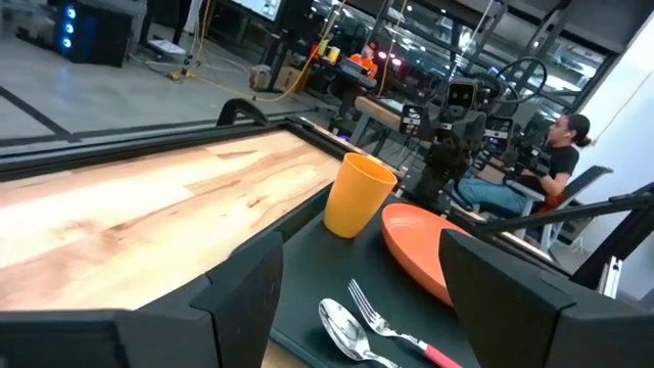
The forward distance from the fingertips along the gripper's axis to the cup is 30.4 centimeters.
